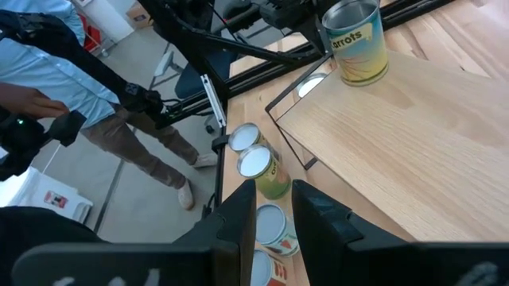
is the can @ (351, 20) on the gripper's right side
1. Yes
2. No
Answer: 1
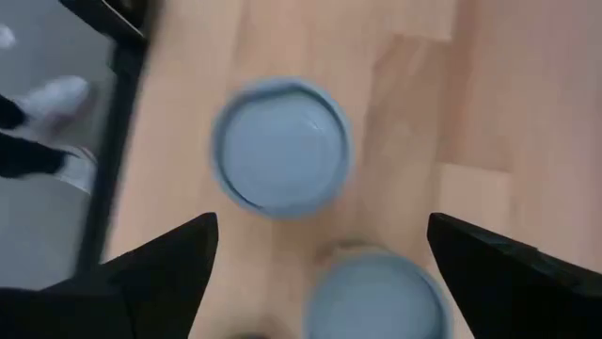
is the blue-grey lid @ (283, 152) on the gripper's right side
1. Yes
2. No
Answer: 2
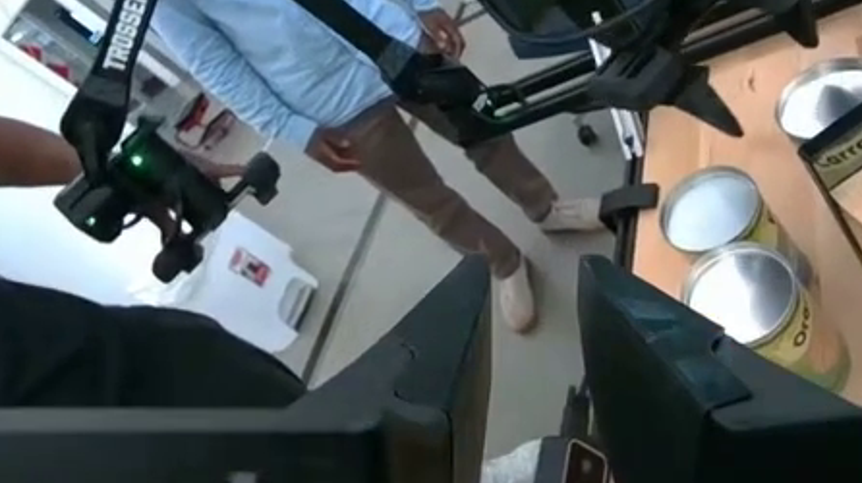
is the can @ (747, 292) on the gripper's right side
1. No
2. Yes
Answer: 2
